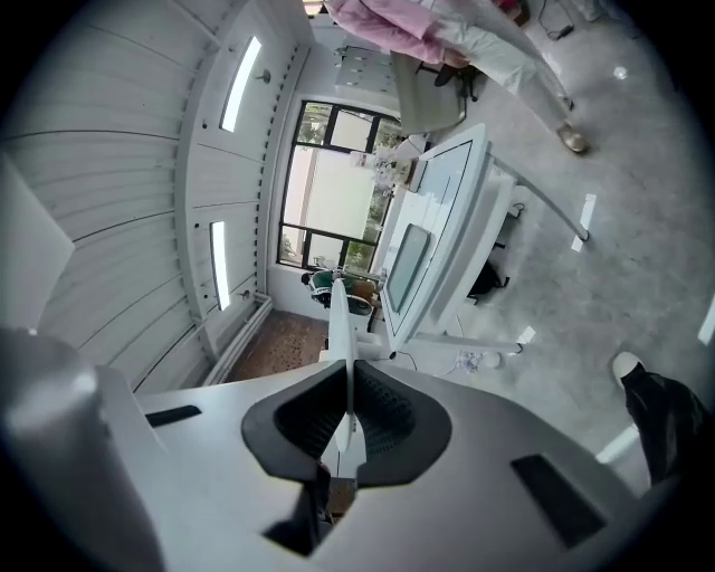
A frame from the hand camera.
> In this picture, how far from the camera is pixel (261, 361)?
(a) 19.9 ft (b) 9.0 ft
b
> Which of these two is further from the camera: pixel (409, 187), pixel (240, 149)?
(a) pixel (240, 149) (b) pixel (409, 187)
a
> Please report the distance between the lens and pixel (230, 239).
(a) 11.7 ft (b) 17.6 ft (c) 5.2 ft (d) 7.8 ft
d
